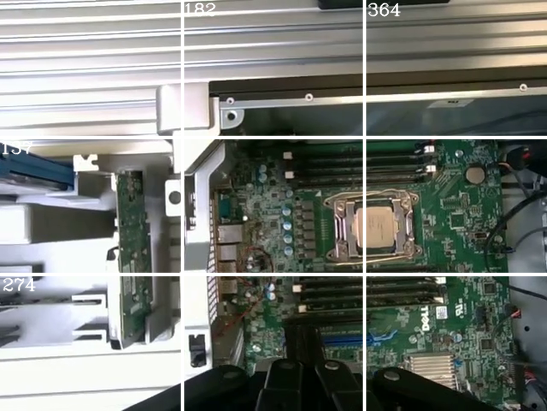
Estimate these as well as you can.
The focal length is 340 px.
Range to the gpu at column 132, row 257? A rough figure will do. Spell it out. Twelve inches
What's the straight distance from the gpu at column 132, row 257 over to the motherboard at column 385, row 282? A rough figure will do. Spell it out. Ten inches
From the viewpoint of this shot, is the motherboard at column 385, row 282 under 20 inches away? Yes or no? Yes
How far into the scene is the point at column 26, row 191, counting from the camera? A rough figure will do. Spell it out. Thirteen inches
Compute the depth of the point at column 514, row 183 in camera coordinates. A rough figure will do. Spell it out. Fourteen inches
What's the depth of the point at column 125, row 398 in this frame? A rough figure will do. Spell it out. Fifteen inches
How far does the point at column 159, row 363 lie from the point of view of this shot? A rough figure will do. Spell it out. Fifteen inches
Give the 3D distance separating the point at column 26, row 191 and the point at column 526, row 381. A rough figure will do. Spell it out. Twenty-two inches
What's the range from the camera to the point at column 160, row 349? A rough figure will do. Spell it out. Fifteen inches
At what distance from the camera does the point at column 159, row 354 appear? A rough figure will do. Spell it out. Fifteen inches
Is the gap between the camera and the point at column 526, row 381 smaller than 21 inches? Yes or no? Yes
